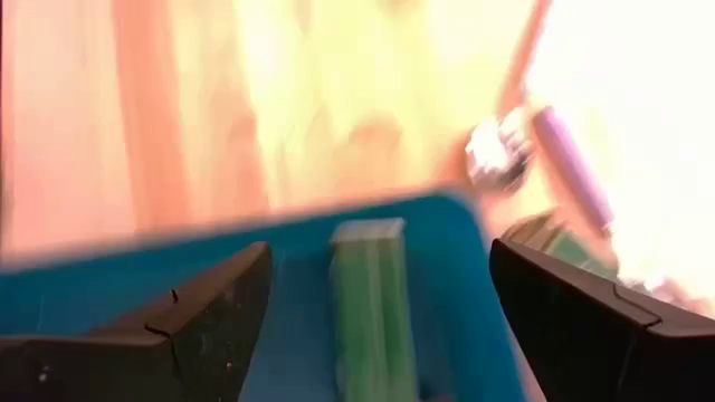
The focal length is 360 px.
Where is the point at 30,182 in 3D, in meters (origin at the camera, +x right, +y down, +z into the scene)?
(-0.183, -0.010, 0.203)

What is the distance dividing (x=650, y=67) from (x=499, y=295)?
282 millimetres

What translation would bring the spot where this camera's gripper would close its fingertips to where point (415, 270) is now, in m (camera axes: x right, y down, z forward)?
(0.023, 0.022, 0.101)

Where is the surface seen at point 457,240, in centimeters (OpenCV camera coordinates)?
(4.8, 1.9, 17.3)

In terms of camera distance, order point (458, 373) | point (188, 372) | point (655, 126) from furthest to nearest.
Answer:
point (655, 126) → point (458, 373) → point (188, 372)

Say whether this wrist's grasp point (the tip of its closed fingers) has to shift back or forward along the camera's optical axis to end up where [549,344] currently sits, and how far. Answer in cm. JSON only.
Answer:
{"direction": "back", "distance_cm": 2.8}

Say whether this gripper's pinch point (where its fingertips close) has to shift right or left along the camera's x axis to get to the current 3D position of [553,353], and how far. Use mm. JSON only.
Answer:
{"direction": "right", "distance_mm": 33}

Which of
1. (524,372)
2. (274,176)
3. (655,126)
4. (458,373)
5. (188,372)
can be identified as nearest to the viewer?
(188,372)

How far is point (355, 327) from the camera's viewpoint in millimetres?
148

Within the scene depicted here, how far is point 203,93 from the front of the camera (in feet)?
0.747

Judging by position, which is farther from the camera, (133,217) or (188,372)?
(133,217)

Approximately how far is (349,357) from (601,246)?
0.609ft

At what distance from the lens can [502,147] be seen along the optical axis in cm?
22.4

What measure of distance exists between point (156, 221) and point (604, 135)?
0.978 feet

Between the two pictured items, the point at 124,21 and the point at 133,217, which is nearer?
the point at 133,217

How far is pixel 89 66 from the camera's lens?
223 mm

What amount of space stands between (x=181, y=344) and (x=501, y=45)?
27.8cm

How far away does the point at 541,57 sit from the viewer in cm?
26.4

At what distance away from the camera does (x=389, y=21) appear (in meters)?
0.256

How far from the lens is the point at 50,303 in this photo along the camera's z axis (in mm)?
187

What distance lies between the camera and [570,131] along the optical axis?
0.252m

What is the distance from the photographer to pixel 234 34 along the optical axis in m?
0.240

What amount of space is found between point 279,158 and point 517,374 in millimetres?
166

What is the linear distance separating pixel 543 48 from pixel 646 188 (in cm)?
12.2

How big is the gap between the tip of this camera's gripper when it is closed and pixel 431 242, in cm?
9.2

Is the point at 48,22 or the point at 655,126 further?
the point at 655,126

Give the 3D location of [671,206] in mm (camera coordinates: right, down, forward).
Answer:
(217, 4, 248)
